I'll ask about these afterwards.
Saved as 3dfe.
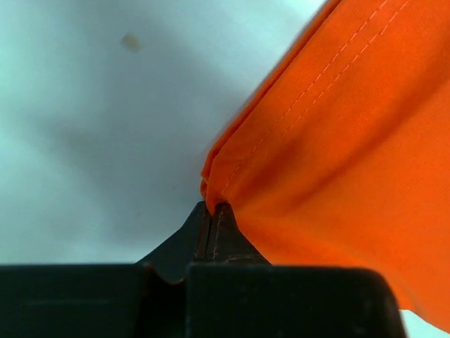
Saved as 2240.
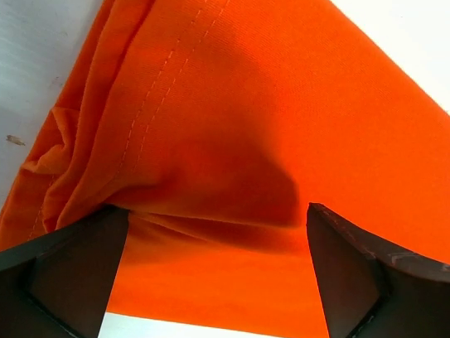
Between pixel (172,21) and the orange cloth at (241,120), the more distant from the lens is the orange cloth at (241,120).
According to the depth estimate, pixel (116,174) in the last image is 123 mm from the camera.
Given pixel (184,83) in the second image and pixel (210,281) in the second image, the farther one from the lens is pixel (210,281) in the second image.
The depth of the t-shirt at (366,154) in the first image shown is 132 mm.
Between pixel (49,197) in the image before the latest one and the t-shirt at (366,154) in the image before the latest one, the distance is 137 mm.
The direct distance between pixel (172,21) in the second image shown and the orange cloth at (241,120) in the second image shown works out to 44 mm.
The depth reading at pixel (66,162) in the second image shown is 119 mm.
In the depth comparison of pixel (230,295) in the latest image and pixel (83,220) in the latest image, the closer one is pixel (83,220) in the latest image.
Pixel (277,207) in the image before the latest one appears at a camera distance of 147 mm.
